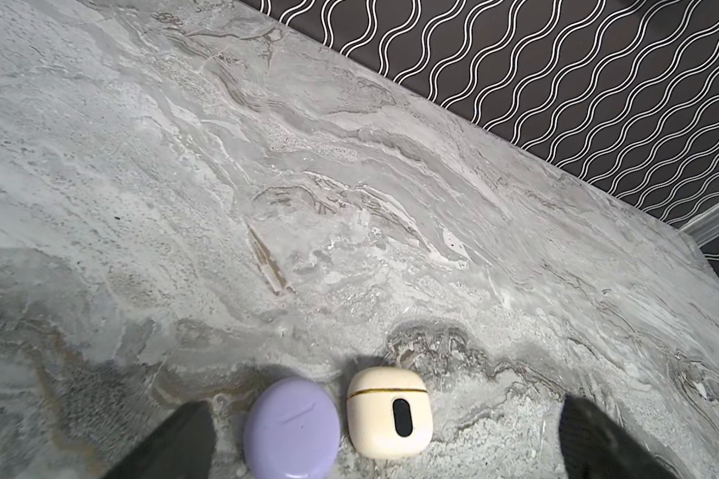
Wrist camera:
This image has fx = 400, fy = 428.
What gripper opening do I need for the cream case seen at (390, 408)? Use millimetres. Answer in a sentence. That'd be about 51 mm.
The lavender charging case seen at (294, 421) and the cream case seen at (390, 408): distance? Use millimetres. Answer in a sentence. It comes to 55 mm.
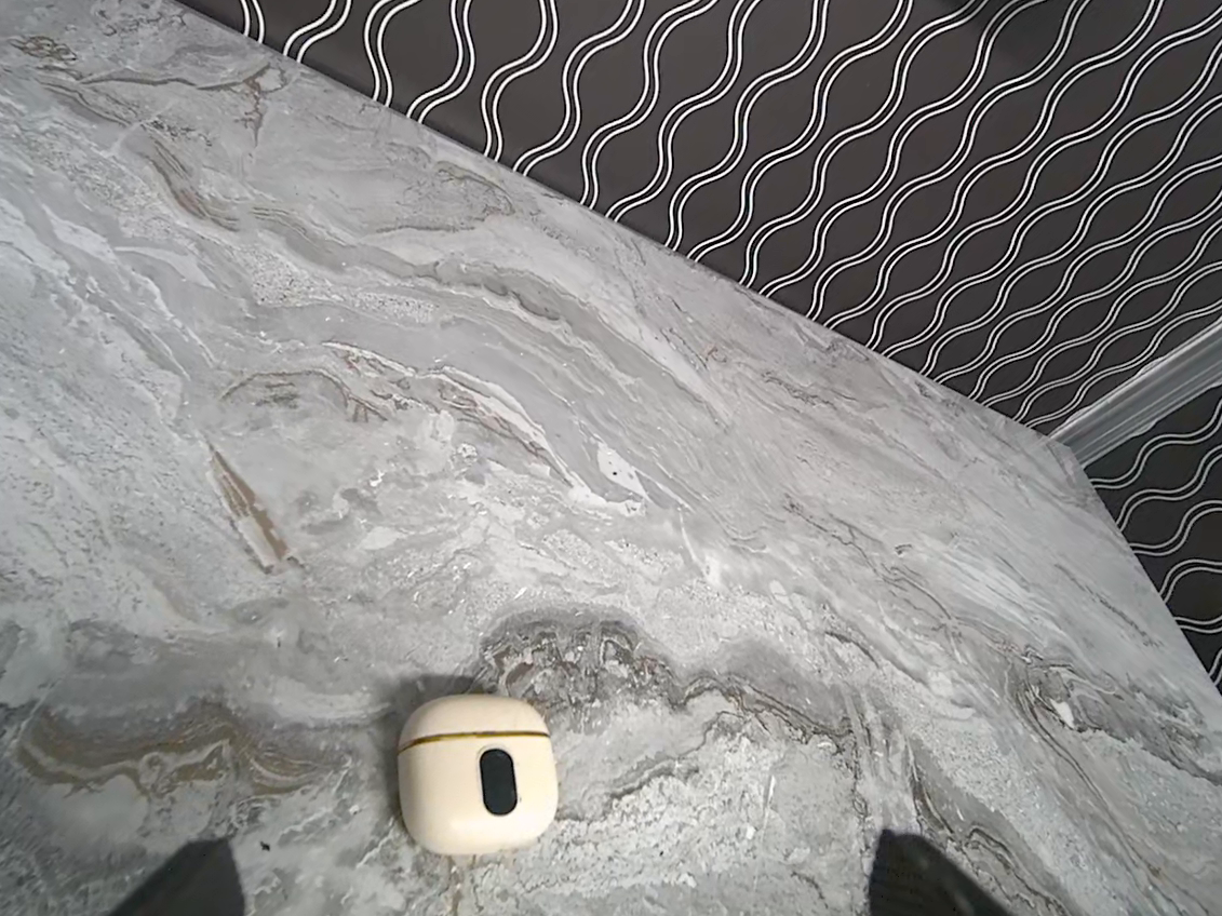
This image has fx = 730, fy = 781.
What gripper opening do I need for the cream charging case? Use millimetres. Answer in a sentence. That'd be about 50 mm.
